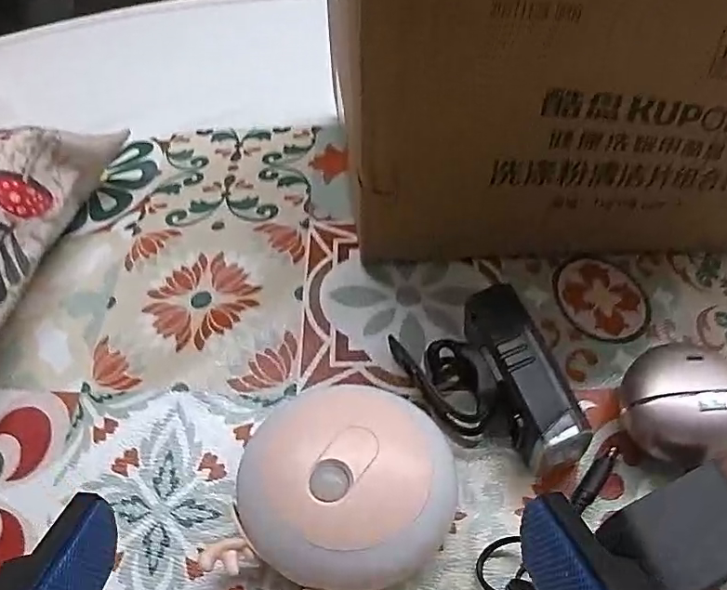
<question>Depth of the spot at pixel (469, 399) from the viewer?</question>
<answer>215 mm</answer>
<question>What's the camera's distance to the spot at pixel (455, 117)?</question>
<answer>201 mm</answer>
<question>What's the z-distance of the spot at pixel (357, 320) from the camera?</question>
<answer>242 mm</answer>
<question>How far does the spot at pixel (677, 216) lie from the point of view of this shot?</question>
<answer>248 mm</answer>
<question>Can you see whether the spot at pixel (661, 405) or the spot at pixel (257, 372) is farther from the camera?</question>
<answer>The spot at pixel (257, 372)</answer>
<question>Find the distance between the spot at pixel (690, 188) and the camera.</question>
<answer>233 mm</answer>
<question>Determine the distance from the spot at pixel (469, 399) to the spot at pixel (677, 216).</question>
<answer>142 mm</answer>
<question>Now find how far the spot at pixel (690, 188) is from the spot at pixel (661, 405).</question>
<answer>111 mm</answer>
